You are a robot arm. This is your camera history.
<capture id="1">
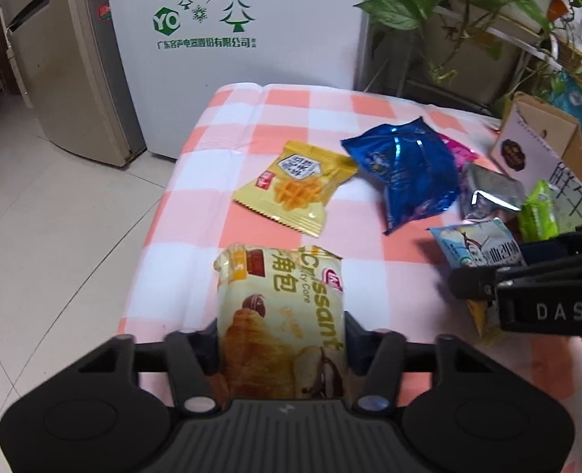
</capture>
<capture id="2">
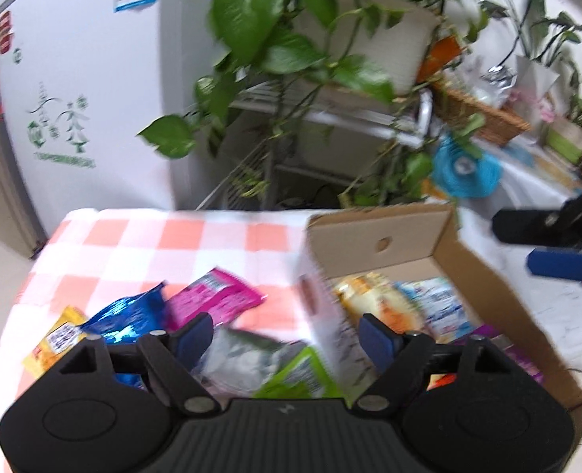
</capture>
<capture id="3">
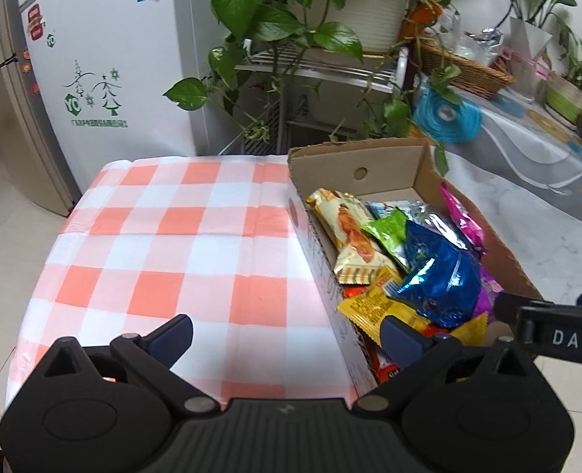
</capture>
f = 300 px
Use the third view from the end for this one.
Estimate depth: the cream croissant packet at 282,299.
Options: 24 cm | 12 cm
12 cm
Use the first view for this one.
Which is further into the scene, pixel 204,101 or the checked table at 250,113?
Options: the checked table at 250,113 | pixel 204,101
pixel 204,101
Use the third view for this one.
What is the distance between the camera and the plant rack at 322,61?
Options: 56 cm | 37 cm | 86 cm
37 cm
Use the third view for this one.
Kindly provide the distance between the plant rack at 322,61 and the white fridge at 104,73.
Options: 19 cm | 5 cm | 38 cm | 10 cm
38 cm
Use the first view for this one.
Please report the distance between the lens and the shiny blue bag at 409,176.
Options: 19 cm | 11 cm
19 cm
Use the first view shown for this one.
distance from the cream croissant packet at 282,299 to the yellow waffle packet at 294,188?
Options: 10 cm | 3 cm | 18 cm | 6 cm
10 cm
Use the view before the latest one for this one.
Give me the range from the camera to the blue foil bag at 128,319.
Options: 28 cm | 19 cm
19 cm
